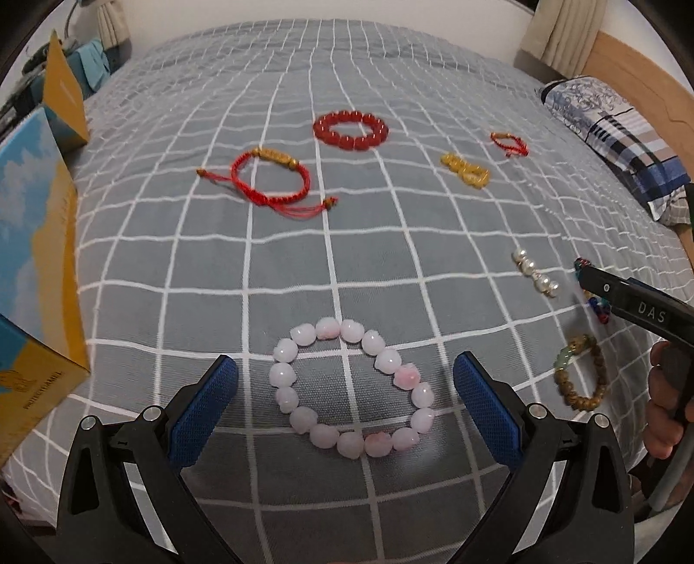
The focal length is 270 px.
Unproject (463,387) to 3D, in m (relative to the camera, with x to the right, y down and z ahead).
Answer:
(0.049, 0.042, 0.098)

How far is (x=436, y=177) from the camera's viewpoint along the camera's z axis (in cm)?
20.1

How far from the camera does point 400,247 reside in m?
0.157

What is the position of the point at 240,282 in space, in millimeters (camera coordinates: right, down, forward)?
(-57, -1, 138)

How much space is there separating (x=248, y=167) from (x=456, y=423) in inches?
8.48

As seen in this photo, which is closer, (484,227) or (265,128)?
(484,227)

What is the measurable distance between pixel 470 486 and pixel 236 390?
0.389 ft

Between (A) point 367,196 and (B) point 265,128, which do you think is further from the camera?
(B) point 265,128

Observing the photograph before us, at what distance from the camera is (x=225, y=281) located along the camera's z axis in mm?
137

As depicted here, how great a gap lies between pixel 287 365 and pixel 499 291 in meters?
0.133

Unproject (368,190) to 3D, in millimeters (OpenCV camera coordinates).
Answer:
(16, -67, 180)

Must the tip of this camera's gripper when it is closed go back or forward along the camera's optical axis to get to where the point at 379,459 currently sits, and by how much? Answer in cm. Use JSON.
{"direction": "back", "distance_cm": 3.3}

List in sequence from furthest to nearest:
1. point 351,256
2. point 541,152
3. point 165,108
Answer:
point 541,152 > point 165,108 > point 351,256

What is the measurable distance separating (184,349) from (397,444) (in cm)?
11.0

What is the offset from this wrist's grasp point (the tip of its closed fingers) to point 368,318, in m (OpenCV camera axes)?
(0.012, -0.018, 0.004)

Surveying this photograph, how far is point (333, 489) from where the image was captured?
8.8 centimetres

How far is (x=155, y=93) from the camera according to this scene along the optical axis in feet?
1.093

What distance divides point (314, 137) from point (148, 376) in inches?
8.74

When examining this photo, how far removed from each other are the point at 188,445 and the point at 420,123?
13.44 inches

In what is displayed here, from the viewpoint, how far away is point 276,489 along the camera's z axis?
3.36 inches

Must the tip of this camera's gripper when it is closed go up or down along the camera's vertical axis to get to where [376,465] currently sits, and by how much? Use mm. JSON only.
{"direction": "down", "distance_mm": 43}

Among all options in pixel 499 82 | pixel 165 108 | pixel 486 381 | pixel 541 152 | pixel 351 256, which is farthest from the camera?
pixel 499 82

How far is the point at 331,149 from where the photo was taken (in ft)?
0.668

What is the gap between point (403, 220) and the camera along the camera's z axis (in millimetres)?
168

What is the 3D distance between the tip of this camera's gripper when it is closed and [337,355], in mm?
7

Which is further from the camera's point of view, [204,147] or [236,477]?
[204,147]

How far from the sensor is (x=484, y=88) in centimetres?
52.2
